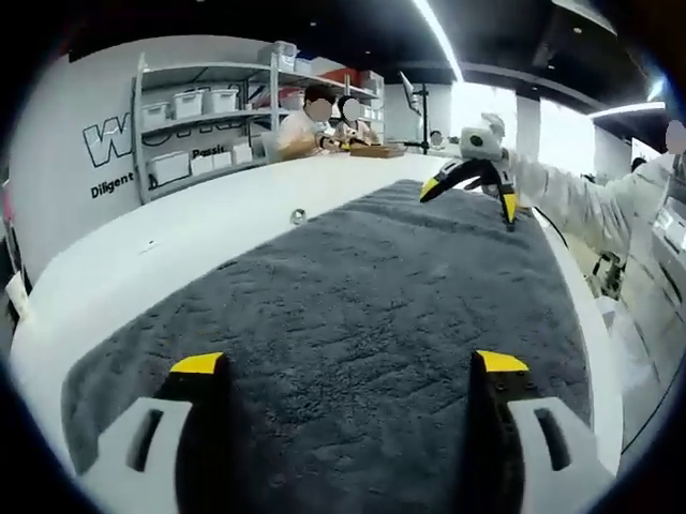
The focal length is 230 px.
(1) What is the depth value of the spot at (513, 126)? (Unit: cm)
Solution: 383.1
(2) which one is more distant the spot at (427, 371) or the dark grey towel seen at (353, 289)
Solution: dark grey towel seen at (353, 289)
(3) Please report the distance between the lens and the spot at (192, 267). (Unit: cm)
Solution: 20.2
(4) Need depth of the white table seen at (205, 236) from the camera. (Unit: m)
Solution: 0.274
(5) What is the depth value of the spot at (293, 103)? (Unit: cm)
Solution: 245.5
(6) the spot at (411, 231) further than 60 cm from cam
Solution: no
